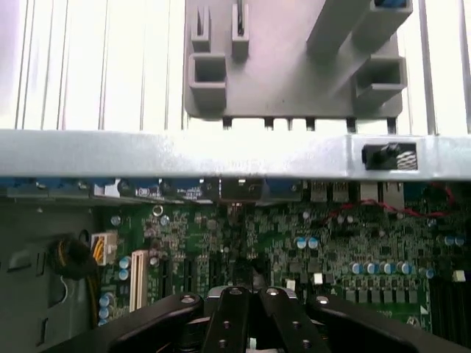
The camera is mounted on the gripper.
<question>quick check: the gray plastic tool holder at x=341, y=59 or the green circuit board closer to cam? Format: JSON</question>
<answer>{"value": "green circuit board"}</answer>
